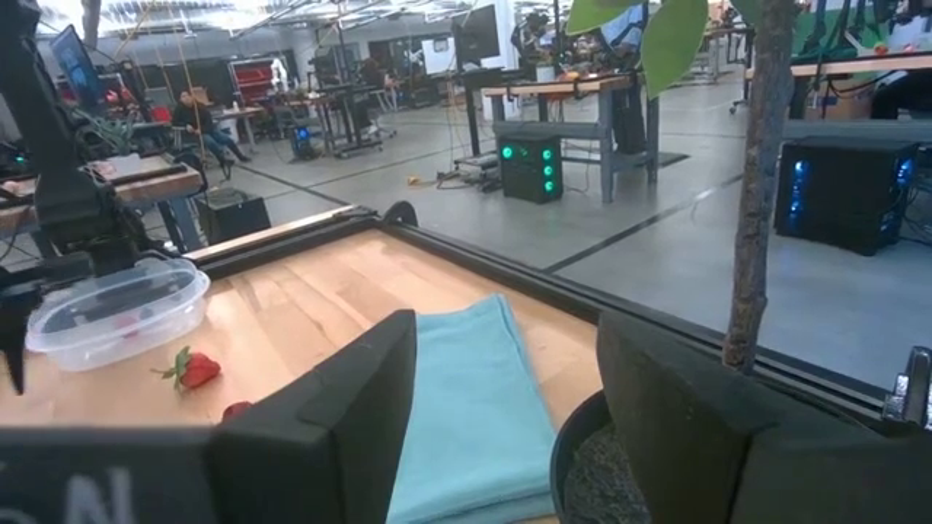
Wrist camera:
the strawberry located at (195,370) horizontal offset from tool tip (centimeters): 26.7 left
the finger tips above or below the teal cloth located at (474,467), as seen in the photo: above
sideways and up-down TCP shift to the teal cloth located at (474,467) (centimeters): 0.5 left, 17.0 down
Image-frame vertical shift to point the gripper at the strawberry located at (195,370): down
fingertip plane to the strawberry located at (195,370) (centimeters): 28.4
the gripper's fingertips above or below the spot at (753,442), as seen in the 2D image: above
